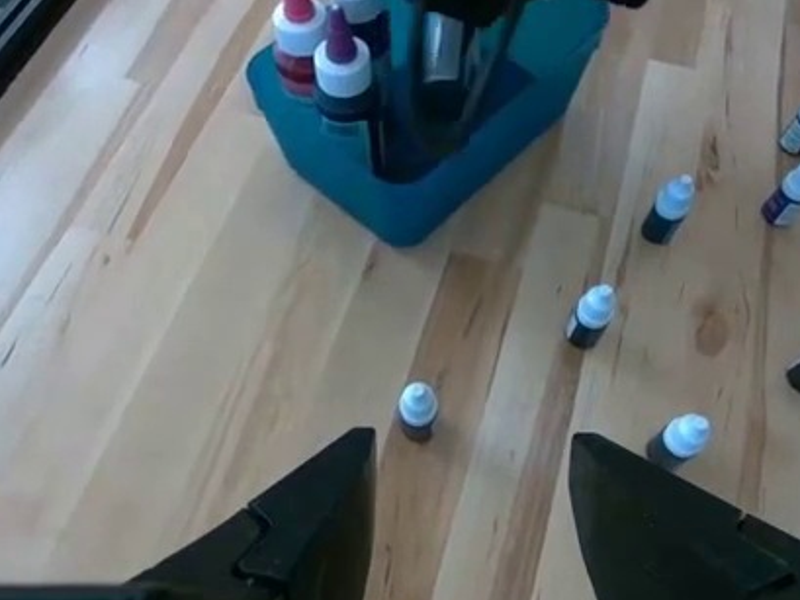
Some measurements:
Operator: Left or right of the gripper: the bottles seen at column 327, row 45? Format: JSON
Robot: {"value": "left"}
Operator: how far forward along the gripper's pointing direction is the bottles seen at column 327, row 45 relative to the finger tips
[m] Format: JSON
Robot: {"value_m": 0.228}
